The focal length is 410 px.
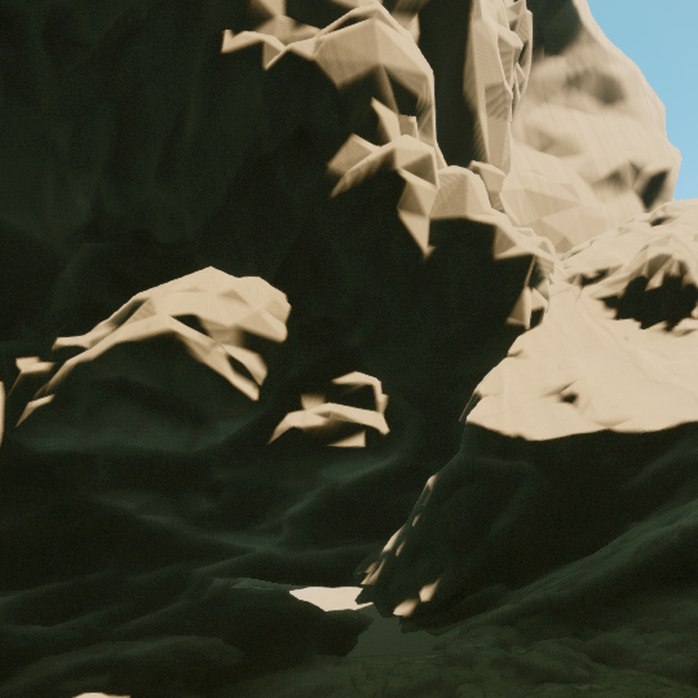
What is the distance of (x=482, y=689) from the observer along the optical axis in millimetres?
9679

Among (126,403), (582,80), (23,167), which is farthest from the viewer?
(582,80)

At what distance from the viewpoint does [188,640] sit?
1313cm

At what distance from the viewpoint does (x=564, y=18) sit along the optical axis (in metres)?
22.8

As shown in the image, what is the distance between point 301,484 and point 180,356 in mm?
5395

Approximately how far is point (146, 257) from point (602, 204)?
21.7 m

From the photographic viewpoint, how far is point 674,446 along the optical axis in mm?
6369

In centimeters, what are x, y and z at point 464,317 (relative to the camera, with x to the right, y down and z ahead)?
(351, -94, 1234)

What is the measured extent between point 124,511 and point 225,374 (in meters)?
6.76

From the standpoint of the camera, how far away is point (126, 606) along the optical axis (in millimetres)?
14109

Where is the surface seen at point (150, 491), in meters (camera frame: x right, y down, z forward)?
(-5.71, 4.15, 12.18)

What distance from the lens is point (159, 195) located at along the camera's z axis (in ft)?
46.1

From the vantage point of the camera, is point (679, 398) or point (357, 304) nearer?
point (679, 398)

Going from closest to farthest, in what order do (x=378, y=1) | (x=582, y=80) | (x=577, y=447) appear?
(x=577, y=447), (x=378, y=1), (x=582, y=80)

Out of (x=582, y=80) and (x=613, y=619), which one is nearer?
(x=613, y=619)

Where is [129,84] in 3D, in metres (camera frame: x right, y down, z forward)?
(-6.50, -7.86, 13.07)

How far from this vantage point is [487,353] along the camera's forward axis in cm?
1262

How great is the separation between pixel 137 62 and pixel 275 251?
690cm

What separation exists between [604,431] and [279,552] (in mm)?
13405

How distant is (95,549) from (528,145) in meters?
25.6

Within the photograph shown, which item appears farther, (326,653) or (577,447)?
(326,653)

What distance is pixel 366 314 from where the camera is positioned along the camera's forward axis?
1258 centimetres

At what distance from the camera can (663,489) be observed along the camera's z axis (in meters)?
6.96
